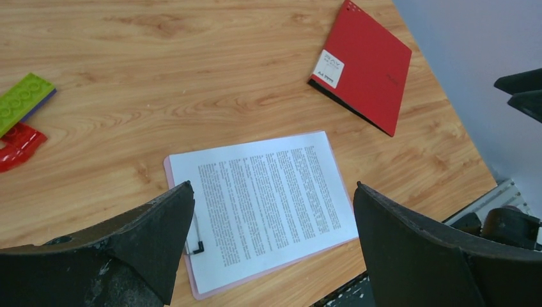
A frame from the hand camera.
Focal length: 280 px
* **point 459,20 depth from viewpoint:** 28.3 inches
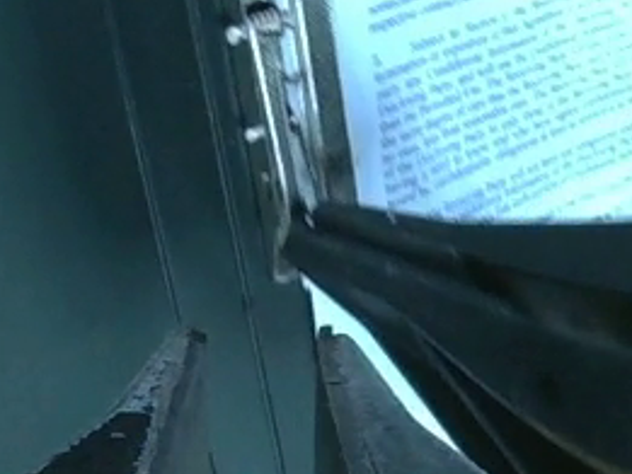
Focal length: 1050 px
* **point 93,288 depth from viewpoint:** 9.5 inches
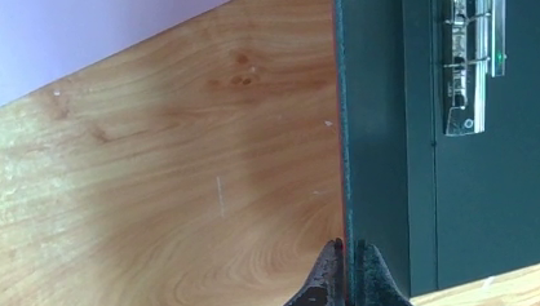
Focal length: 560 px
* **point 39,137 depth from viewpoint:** 10.9 inches
